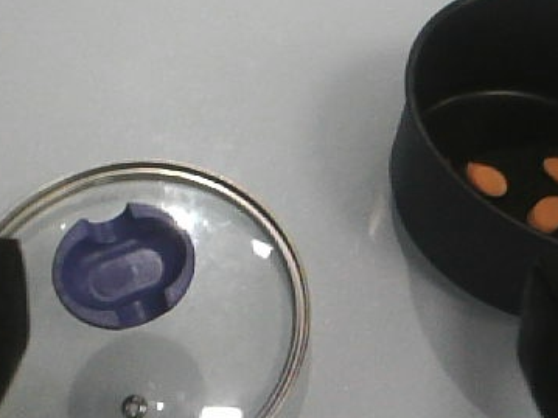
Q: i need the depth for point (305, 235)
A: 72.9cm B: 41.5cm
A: B: 41.5cm
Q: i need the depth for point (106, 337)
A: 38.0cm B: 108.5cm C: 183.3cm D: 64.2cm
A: A: 38.0cm
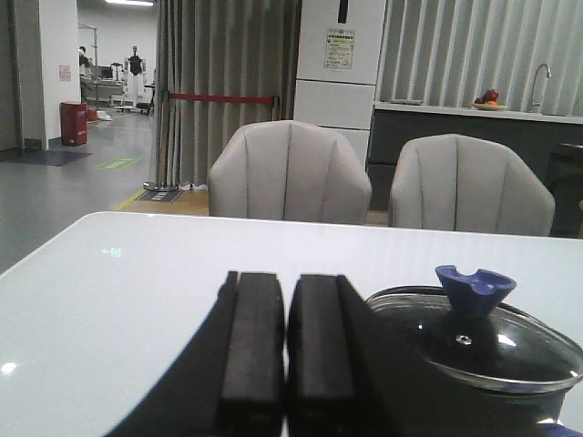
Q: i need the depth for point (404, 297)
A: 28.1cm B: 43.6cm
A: B: 43.6cm
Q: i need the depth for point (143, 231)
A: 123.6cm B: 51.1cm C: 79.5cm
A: C: 79.5cm
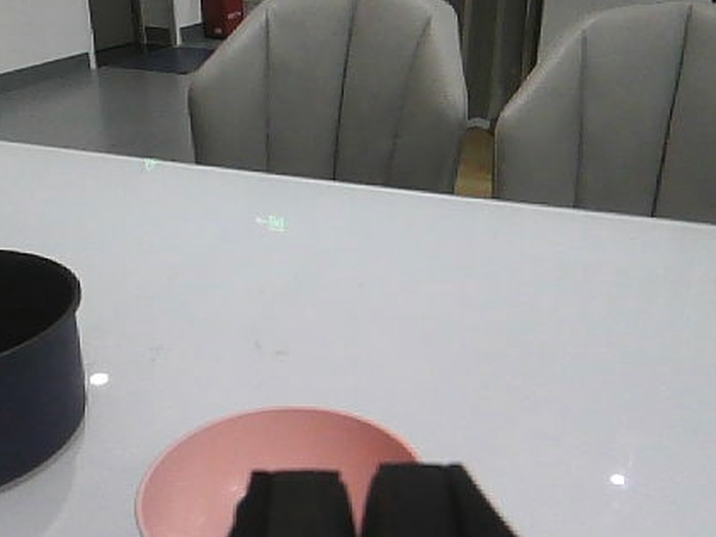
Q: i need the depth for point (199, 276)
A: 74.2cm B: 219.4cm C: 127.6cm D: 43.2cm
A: A: 74.2cm
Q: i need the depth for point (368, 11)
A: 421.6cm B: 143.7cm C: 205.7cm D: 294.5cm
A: B: 143.7cm
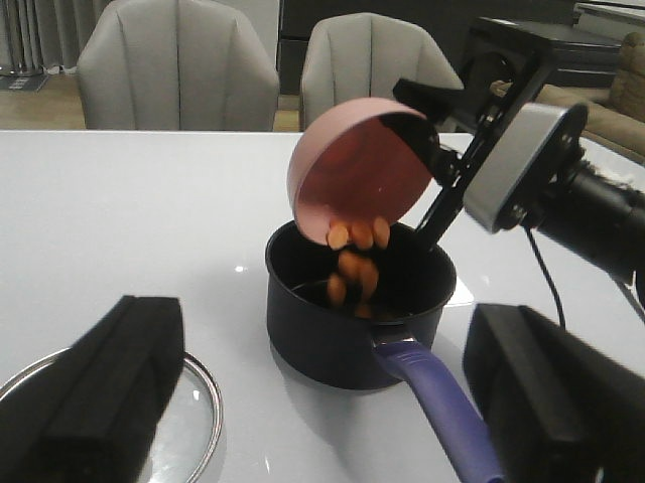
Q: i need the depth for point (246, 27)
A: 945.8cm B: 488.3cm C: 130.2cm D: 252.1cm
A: C: 130.2cm
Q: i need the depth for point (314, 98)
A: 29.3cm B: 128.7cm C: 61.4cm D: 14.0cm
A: B: 128.7cm
